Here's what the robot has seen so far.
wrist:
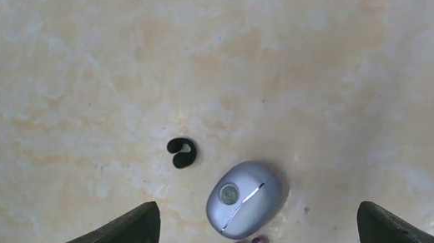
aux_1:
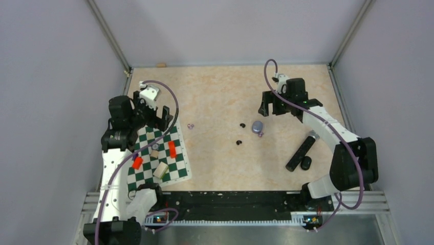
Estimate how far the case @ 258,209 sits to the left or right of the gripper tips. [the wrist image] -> 0.3 centimetres left, roughly.
